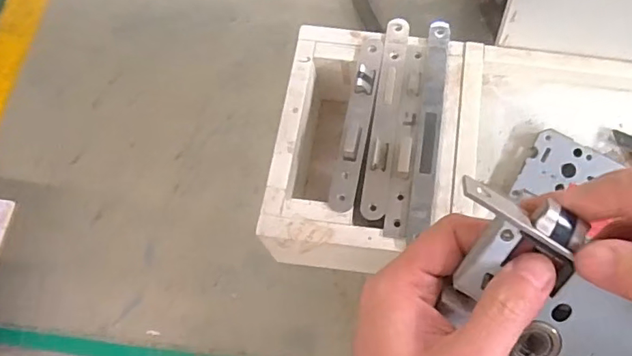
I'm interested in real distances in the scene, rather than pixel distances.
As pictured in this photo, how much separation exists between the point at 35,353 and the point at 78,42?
3.404 feet

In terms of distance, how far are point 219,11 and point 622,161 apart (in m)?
1.696

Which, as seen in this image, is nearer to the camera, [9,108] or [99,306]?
[99,306]

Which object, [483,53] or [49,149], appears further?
[49,149]

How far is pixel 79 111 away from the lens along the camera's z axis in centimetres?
191.6

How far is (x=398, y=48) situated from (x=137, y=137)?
151.1cm

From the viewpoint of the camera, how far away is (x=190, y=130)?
5.974 feet

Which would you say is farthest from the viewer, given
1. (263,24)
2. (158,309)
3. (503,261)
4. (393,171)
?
(263,24)

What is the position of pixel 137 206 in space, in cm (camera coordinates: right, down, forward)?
(-56.6, 9.9, 183.6)

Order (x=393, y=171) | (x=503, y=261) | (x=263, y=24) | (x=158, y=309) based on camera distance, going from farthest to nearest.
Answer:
(x=263, y=24) > (x=158, y=309) > (x=393, y=171) > (x=503, y=261)

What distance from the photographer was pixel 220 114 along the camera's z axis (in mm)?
1790

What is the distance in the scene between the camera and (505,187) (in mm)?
491

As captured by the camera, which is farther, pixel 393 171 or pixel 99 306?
pixel 99 306

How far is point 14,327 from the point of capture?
1692 millimetres

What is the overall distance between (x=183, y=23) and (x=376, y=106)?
1607 millimetres

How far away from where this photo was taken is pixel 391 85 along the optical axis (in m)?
0.493

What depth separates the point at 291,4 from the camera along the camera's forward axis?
1.979 meters

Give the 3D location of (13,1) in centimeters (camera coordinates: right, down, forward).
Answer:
(-102.1, -60.2, 206.2)

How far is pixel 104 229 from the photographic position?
1823 millimetres

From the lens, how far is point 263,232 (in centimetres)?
45.4

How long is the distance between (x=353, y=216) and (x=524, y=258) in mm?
245

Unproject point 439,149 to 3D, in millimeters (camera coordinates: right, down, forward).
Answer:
(112, -25, 462)

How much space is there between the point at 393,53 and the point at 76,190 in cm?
162.4
